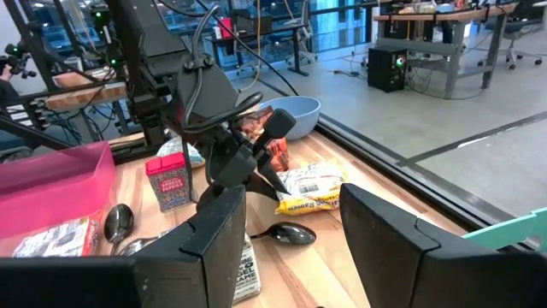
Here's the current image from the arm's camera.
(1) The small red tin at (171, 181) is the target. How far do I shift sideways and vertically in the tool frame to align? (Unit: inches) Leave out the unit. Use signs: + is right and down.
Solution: -6.9, 5.9
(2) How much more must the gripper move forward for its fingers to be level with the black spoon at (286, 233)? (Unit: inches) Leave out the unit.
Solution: 8.3
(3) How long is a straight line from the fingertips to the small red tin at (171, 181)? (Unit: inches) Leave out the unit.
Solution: 15.2
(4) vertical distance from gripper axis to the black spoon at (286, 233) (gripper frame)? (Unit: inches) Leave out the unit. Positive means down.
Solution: 6.9
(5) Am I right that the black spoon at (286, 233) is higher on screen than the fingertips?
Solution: no
